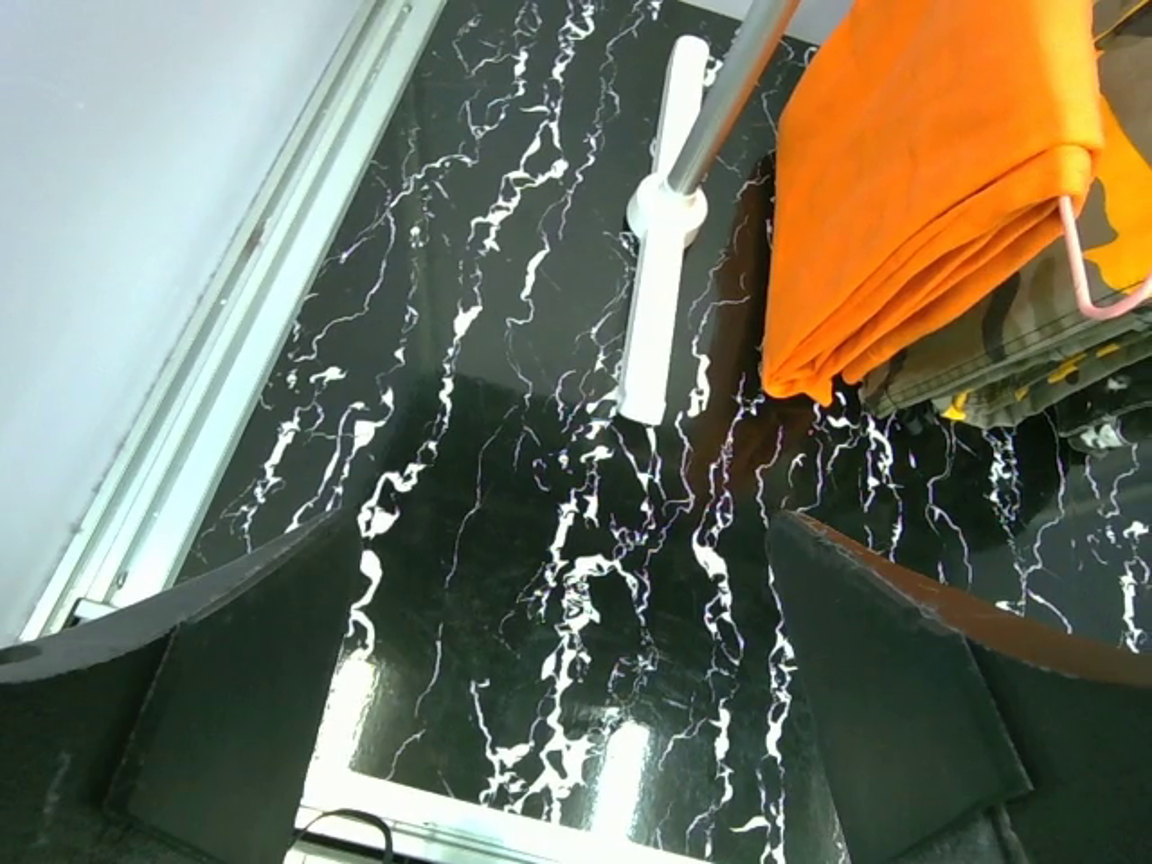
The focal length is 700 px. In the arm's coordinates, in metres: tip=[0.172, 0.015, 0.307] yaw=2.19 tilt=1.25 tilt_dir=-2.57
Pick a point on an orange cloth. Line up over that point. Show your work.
Orange cloth: at (942, 121)
Spot straight below the gripper: (500, 654)
Offset right in the picture ≈ 0.205 m
Offset up in the picture ≈ 0.253 m
Picture right, in the arm's axes = (cos(yaw), sin(yaw)) = (cos(2.19), sin(2.19)) = (-0.580, 0.814)
Picture up, in the arm's axes = (-sin(yaw), cos(yaw)) = (-0.814, -0.580)
Move = offset right * picture right + offset up * picture up = 0.205 * (-0.580, 0.814) + 0.253 * (-0.814, -0.580) = (-0.325, 0.020) m
Goal = tip + move = (0.172, 0.015) + (-0.325, 0.020) = (-0.153, 0.035) m
Distance to move = sqrt((-0.325)^2 + 0.020^2) = 0.326 m
Lined up to begin with (within 0.02 m)? 0.326 >= 0.02, so no
